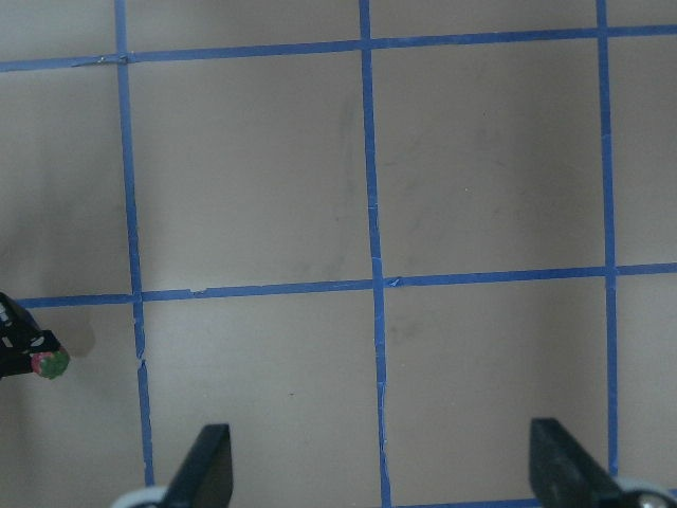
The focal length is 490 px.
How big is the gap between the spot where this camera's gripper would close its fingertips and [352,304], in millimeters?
334

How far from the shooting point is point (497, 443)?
502 mm

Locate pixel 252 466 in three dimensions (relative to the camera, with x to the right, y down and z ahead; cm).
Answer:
(-9.0, 21.6, 50.3)

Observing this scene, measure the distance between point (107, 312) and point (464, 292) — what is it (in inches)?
14.16

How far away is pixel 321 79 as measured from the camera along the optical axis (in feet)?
1.581

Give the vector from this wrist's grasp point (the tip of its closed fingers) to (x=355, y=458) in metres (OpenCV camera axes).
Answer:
(0.004, 0.150, 0.343)

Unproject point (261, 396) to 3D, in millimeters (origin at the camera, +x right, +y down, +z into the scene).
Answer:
(-79, 143, 499)

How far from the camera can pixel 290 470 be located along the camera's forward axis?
50.4 centimetres

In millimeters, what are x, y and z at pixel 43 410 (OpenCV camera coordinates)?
(-302, 157, 498)

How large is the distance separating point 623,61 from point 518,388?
0.341m

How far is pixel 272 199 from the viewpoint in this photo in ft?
1.602

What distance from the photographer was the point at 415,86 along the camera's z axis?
48.2 cm

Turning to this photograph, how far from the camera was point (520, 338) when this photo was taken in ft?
1.628

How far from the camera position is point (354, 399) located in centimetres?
50.0

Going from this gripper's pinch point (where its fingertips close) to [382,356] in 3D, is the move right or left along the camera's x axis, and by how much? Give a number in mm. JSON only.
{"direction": "right", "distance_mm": 31}

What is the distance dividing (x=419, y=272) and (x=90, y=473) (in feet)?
1.295

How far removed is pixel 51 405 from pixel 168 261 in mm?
191

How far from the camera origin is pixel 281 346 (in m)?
0.496

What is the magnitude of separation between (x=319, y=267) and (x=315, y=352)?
8.7 cm

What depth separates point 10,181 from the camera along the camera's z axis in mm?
486

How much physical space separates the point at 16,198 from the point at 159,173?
145 mm

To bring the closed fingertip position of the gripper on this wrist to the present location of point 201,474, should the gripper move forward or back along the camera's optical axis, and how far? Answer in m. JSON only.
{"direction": "back", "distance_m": 0.044}
